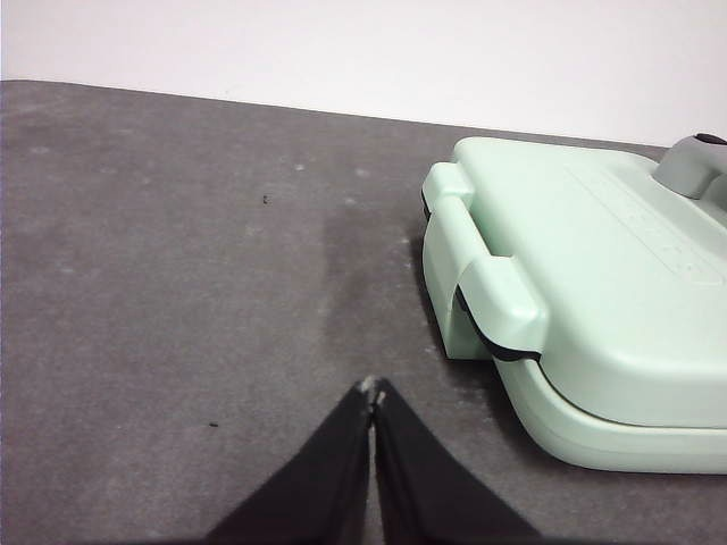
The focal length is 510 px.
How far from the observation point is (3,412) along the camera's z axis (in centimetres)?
24.2

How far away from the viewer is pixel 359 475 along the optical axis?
9.7 centimetres

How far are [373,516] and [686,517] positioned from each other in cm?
14.8

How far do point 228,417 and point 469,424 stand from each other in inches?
4.86

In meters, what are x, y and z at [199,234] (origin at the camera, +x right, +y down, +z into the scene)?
(-0.131, -0.029, 0.392)

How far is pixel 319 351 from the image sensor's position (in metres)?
0.303

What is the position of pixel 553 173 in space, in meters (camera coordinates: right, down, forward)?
(0.121, -0.066, 0.344)

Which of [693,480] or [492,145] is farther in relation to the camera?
[492,145]

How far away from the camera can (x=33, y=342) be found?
0.280 m

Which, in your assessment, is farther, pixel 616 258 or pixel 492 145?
pixel 492 145

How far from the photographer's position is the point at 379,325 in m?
0.331

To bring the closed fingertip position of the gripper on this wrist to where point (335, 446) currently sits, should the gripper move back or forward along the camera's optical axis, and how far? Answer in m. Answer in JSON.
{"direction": "back", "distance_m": 0.035}

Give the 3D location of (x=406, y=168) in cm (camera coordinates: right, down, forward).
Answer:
(3.7, -11.3, 55.9)

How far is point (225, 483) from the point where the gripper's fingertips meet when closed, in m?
0.138

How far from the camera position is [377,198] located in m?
0.486

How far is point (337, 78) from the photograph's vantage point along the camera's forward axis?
2.183 ft

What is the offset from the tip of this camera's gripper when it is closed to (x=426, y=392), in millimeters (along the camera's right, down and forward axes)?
(29, 37, 164)

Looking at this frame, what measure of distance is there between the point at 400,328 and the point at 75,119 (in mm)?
445

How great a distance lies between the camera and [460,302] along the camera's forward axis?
266 millimetres

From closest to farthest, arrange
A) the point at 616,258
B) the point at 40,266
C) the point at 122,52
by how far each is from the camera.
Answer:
1. the point at 616,258
2. the point at 40,266
3. the point at 122,52

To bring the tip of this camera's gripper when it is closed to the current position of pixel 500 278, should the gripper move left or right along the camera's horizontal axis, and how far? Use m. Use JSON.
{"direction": "right", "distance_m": 0.060}

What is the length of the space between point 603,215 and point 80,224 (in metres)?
0.357

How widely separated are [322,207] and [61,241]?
0.653ft

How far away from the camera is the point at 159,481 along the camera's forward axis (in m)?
0.224

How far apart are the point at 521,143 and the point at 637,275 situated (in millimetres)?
174

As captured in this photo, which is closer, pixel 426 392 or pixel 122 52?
pixel 426 392

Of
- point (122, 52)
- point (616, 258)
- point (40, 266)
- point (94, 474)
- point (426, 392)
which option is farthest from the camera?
point (122, 52)
